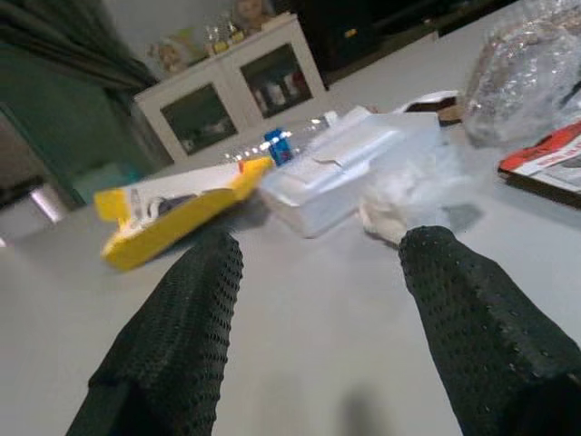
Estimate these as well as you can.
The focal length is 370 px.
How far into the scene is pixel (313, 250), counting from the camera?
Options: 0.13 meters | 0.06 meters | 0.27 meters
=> 0.27 meters
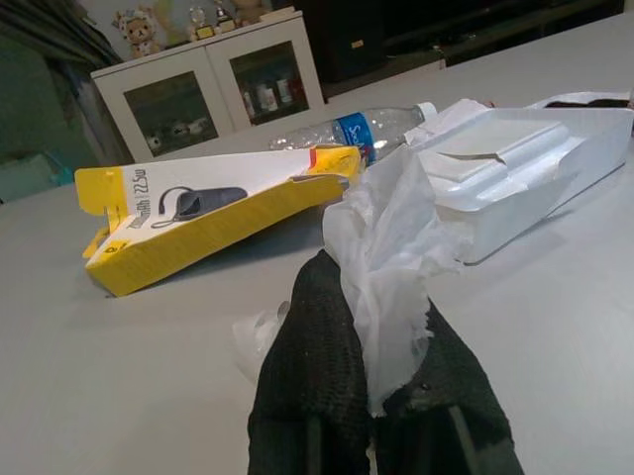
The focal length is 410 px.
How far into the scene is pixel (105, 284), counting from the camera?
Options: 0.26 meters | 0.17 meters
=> 0.26 meters
